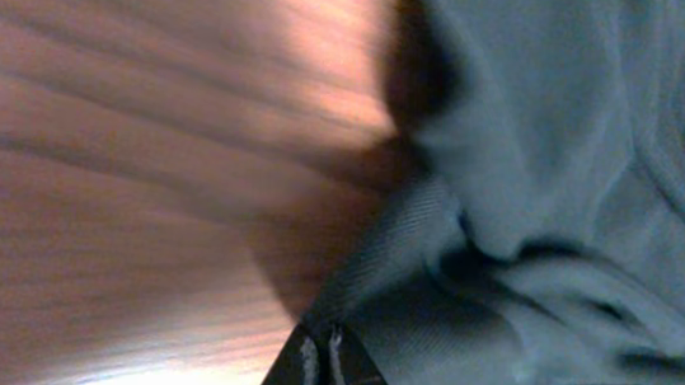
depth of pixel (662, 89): 24.5 cm
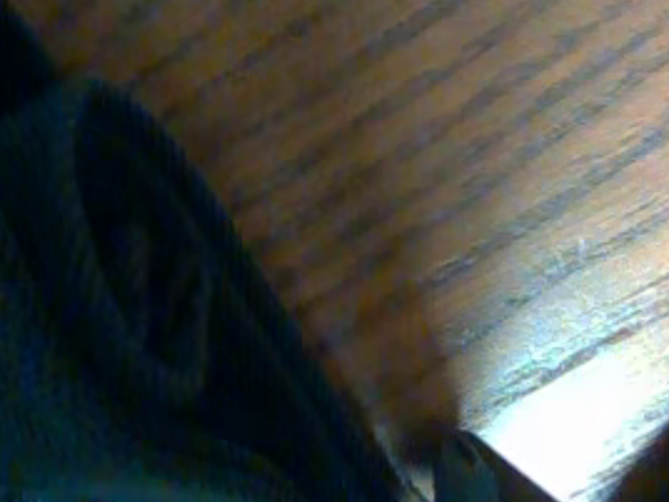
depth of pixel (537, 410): 9.9 cm
